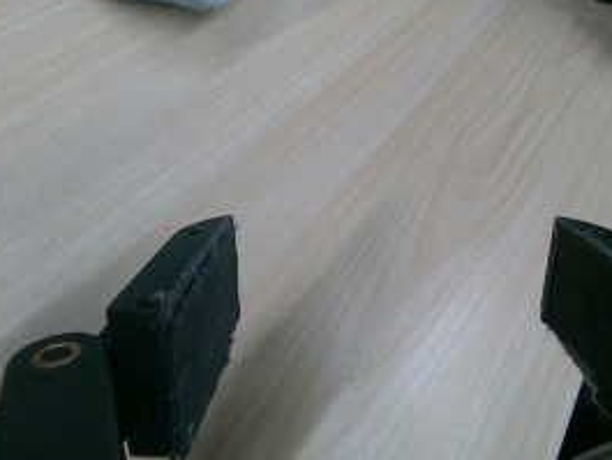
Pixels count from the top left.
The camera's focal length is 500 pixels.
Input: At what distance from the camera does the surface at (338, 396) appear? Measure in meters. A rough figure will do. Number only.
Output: 0.14
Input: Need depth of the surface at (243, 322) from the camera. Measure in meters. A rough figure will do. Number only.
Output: 0.14
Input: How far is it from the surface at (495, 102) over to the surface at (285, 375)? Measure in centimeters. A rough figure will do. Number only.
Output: 15
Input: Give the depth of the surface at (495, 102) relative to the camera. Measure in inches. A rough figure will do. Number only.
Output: 8
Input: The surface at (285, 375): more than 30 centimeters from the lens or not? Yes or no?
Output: No.
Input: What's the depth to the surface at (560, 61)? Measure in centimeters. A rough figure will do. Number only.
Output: 25
